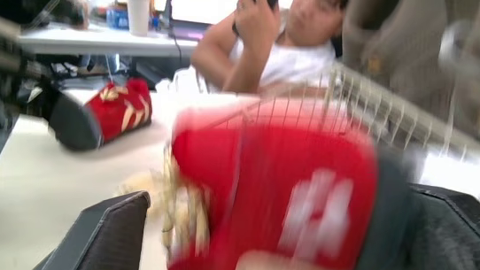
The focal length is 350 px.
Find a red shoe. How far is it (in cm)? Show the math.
Position in the image: (120, 110)
Edge pixels: (112, 83), (132, 130)
Size in the image = sqrt((132 - 112)^2 + (130 - 83)^2) = 51 px
True size: about 7.2 cm
Depth = focal length * true size / size in the image = 350 * 7.2 / 51 = 49.4 cm
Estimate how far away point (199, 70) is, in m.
1.078
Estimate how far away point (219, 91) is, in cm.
103.7
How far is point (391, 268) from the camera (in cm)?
8.3
